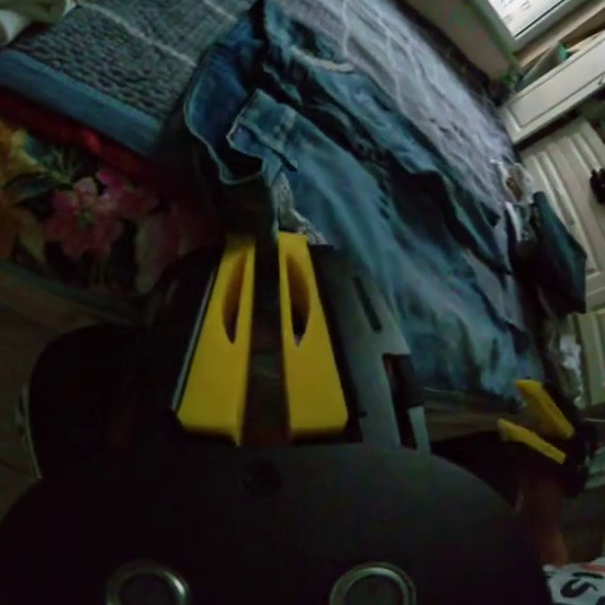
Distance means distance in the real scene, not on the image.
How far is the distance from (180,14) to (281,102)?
0.701 feet

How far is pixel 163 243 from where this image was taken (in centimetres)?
25.0

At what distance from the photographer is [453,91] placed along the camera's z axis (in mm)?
1477

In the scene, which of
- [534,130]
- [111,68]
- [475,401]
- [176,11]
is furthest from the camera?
[534,130]

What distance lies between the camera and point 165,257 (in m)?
0.253

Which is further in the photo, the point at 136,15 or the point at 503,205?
the point at 503,205

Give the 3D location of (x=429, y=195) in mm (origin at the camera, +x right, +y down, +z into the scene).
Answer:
(245, -191, 556)

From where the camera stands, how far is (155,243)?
0.809 ft

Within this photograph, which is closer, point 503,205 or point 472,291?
point 472,291

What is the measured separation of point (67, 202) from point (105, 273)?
0.068 m

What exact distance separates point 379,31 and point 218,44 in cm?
108.7

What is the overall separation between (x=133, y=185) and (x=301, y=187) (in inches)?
6.94

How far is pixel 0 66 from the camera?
0.145 m

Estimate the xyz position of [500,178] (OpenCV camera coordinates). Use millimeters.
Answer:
(1012, -561, 1352)

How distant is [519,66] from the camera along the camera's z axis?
2.021 m

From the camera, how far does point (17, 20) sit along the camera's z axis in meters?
0.137

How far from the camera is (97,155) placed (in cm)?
21.1

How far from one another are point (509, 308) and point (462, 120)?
3.338 feet

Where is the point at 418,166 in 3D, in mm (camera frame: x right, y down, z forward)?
(211, -231, 512)

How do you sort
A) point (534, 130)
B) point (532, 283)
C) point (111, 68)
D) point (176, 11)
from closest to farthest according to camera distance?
point (111, 68)
point (176, 11)
point (532, 283)
point (534, 130)

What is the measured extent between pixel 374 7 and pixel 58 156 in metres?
1.721

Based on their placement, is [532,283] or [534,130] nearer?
[532,283]

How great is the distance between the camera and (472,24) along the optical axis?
1.757m
